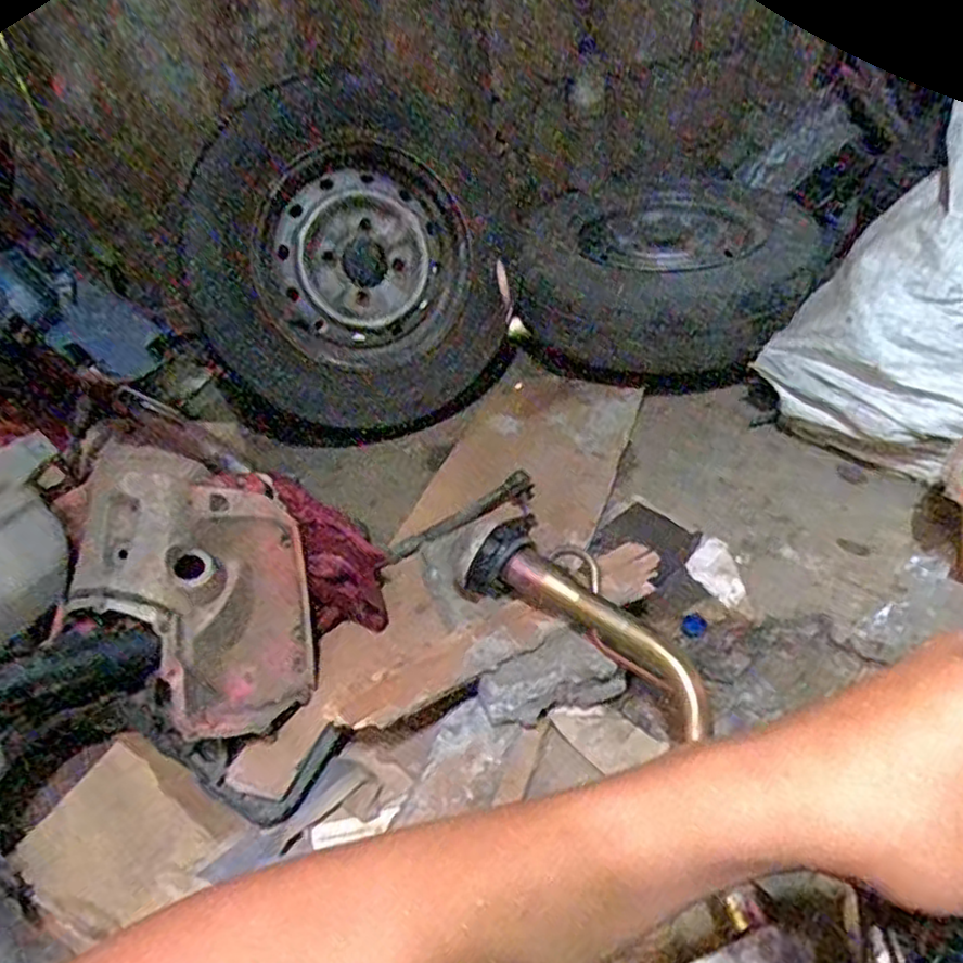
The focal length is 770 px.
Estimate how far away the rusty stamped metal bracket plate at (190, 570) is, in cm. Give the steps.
Edge pixels: (190, 458), (190, 739)
True size ≈ 32.7 cm
Apparent size = 739 − 458 = 281 px
Depth = focal length × true size / apparent size = 770 × 32.7 / 281 = 89.6 cm
